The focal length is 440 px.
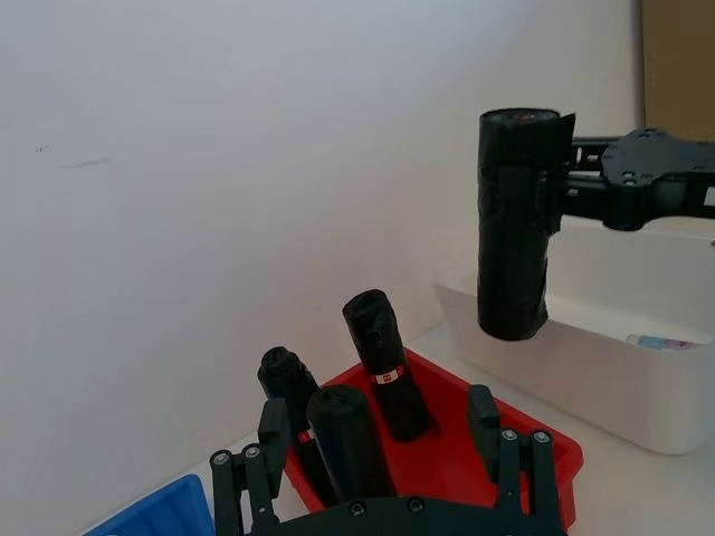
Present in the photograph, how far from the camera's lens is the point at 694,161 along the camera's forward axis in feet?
0.724

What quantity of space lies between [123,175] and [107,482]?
0.325 metres

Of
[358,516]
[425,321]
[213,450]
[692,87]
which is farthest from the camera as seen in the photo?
[692,87]

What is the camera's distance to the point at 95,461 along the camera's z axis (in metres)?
0.456

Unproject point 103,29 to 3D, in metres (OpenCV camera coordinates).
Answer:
(-0.234, -0.212, 0.398)

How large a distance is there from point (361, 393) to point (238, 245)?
26.8cm

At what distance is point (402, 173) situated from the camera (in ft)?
1.907

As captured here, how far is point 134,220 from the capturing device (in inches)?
17.17

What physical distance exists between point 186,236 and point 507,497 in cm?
41.1

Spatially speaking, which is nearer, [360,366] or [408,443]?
[408,443]

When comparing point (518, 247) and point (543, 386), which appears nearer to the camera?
point (518, 247)

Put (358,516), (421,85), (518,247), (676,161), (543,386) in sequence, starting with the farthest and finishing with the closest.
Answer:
(421,85) → (543,386) → (518,247) → (676,161) → (358,516)

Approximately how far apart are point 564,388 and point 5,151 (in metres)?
0.544

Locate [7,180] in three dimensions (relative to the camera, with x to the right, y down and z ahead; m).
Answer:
(-0.309, -0.071, 0.382)

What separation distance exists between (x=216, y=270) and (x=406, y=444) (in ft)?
0.895

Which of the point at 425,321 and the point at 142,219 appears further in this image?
the point at 425,321

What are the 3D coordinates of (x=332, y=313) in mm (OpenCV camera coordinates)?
(-35, 66, 566)

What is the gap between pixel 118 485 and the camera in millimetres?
472

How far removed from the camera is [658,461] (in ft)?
1.176

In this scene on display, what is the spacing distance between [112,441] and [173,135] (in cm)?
32.6

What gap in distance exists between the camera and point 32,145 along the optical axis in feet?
1.271

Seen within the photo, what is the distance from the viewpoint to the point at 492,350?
1.579 ft

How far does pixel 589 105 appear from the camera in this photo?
74.1cm
